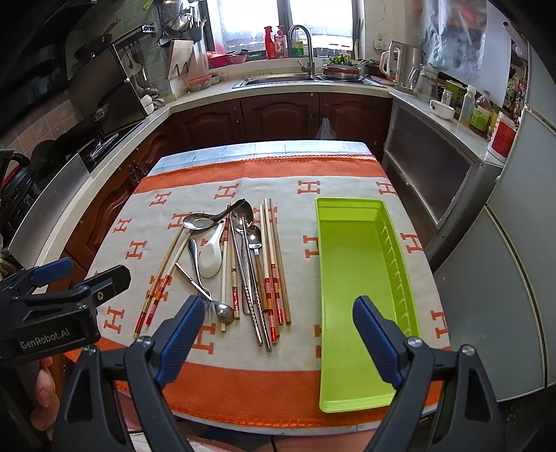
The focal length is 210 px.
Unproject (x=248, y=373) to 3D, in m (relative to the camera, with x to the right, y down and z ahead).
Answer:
(-0.036, 0.159, 0.217)

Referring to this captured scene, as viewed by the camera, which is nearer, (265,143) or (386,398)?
(386,398)

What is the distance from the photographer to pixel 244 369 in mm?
220

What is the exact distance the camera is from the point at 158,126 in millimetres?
705

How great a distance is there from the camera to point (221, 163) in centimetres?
51.4

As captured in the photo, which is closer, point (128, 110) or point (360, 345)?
point (360, 345)

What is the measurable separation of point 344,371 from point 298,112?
1.000 metres

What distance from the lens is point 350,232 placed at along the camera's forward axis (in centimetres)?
33.9

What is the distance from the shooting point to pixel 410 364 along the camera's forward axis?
63 mm

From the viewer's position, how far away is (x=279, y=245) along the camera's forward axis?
0.335 meters

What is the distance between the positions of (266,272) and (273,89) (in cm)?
85.3

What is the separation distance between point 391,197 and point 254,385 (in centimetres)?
41.1

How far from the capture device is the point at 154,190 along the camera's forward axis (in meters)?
0.477

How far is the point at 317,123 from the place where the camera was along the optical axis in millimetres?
911

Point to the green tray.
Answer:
[351,296]

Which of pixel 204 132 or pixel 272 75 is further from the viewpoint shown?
pixel 272 75

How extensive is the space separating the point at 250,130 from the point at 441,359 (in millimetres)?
1061

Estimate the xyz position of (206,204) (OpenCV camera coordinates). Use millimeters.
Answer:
(-149, -71, 415)
